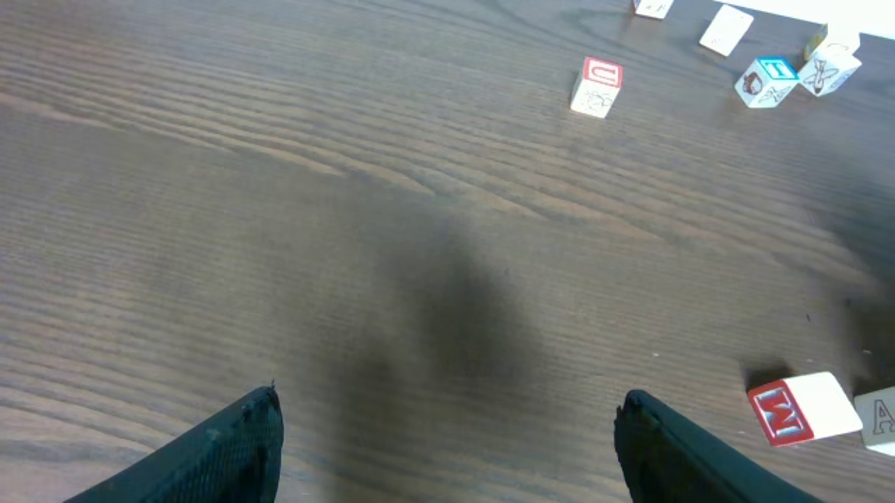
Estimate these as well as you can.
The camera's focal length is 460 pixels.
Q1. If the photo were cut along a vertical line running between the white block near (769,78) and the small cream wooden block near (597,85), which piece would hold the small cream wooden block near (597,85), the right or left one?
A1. left

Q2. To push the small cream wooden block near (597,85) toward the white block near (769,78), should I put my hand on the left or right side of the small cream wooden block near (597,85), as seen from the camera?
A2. left

